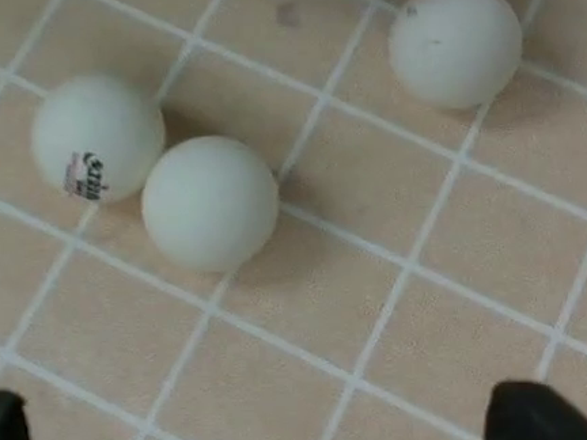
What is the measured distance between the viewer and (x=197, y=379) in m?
0.365

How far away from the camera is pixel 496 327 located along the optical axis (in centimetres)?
37.6

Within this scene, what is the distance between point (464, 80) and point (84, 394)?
0.481ft

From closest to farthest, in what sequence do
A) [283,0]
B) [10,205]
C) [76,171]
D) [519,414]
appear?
[519,414] < [76,171] < [10,205] < [283,0]

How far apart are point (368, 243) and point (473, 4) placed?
0.259ft

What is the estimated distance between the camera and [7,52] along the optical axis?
15.63 inches

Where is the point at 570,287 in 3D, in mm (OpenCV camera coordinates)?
(83, 20, 382)

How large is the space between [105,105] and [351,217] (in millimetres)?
86

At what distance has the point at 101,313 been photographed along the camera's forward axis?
37.0 centimetres

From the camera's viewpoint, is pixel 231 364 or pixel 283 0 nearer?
pixel 231 364

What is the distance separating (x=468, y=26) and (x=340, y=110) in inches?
2.07

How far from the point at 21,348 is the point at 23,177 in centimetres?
5.5

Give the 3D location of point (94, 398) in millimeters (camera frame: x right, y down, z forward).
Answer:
(-58, 52, 361)

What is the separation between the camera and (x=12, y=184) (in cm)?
38.2

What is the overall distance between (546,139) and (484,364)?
7.7 cm

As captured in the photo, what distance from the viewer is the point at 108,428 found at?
0.359 m

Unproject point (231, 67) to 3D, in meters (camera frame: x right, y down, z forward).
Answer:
(-0.020, -0.050, 0.400)

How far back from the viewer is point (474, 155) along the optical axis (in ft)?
1.294

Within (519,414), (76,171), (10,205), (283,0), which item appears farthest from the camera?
(283,0)

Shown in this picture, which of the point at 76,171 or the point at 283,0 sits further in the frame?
the point at 283,0

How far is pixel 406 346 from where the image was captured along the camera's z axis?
0.372 metres

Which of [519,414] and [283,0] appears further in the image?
[283,0]

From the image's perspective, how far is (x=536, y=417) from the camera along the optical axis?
0.107 m
